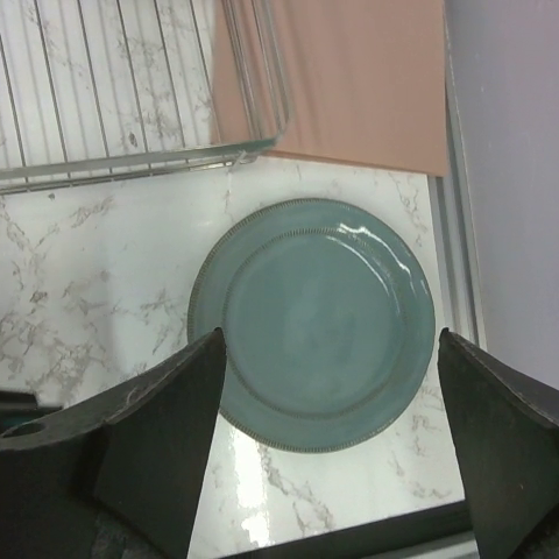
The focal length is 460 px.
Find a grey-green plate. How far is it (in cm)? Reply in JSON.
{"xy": [311, 285], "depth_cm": 40.9}
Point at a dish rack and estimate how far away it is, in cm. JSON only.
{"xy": [89, 90], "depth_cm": 38.3}
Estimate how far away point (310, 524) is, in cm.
39.7
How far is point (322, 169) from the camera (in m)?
0.433
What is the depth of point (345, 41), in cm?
44.3
